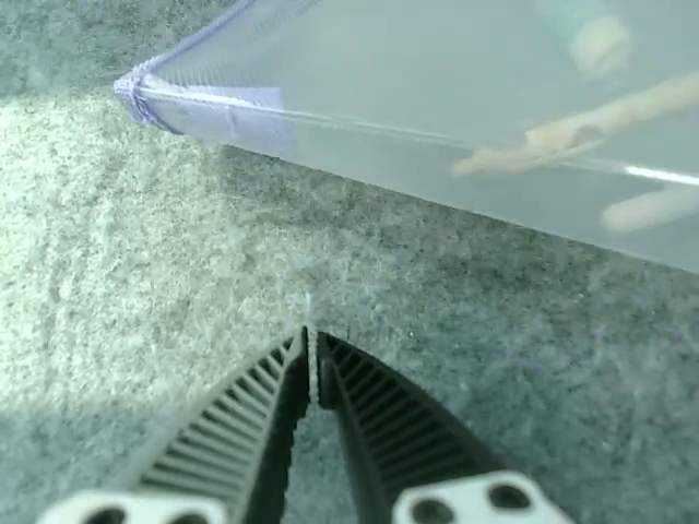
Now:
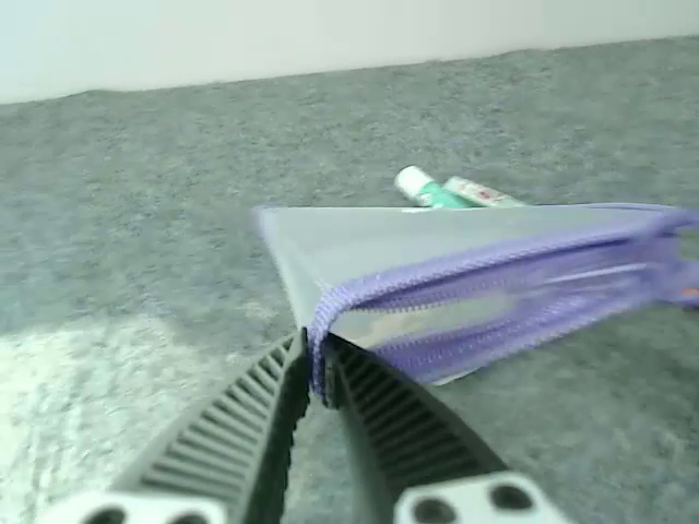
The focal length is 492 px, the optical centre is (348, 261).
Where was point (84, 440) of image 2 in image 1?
[119, 244]
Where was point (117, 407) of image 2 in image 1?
[161, 208]
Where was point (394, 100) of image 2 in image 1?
out of view
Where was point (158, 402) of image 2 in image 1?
[215, 208]
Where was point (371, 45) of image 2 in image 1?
out of view
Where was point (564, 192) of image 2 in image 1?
out of view
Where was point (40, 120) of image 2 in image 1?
out of view
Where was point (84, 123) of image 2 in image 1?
out of view
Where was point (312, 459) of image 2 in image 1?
[419, 312]
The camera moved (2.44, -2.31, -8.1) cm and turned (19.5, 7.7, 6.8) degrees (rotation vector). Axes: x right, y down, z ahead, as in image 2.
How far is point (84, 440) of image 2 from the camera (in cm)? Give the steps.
In image 1: (119, 244)
Lens distortion: small
Without the rotation = (119, 244) rotated by (-19.5, -7.7, -6.8) degrees = (25, 458)
Parallax in x = 25 - 84 = -59 px
Pixels from centre = 25 - 348 = -323 px
Depth = (focal length · move right - pixels from centre · move ahead) / parallax = (492 · 2.44 - (-323) · (-8.1)) / (-59) = (1200.48 - 2616.3) / (-59) = -1415.82 / (-59) = 24.0 cm
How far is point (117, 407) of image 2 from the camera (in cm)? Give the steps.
In image 1: (161, 208)
Lens distortion: small
Without the rotation = (161, 208) rotated by (-19.5, -7.7, -6.8) degrees = (78, 409)
Parallax in x = 78 - 117 = -39 px
Pixels from centre = 78 - 348 = -270 px
Depth = (focal length · move right - pixels from centre · move ahead) / parallax = (492 · 2.44 - (-270) · (-8.1)) / (-39) = (1200.48 - 2187) / (-39) = -986.52 / (-39) = 25.3 cm
